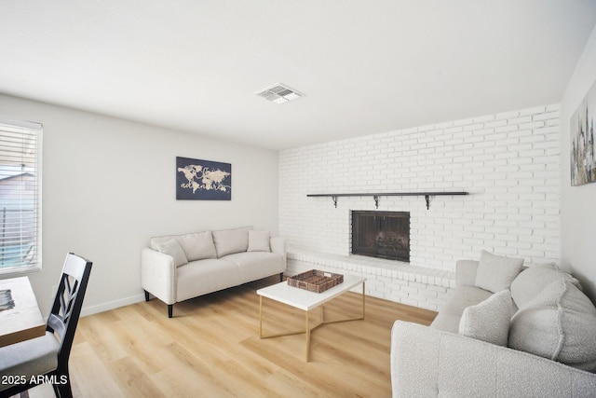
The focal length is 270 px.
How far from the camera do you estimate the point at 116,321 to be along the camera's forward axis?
2967 mm

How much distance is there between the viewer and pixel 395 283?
11.9ft

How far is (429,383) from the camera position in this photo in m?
1.21

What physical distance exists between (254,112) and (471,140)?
2.65m

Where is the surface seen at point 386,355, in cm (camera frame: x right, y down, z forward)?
(75, 133, 231)

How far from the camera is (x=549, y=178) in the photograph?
2867 millimetres

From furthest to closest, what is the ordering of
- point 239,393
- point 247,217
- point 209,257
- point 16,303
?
point 247,217
point 209,257
point 239,393
point 16,303

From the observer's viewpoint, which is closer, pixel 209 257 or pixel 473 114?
pixel 473 114

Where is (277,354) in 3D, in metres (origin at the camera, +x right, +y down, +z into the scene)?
(-0.17, 1.34, 2.34)

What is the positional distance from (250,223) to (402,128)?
2972 millimetres

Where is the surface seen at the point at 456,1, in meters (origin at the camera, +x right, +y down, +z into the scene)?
(0.82, -1.02, 1.40)

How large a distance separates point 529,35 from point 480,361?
189 cm

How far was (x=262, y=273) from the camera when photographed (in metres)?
4.05

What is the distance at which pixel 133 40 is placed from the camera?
1723 millimetres

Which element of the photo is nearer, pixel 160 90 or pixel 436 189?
pixel 160 90

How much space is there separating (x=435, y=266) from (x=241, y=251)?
2845 mm

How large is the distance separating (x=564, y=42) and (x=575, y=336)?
5.91ft

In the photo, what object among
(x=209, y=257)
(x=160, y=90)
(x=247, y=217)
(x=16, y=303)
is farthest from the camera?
(x=247, y=217)

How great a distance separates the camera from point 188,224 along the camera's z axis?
4.05 m

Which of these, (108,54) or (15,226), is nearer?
(108,54)

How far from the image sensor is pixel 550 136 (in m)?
2.86

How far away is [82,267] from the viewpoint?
1566 mm

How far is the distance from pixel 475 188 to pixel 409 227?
0.97m
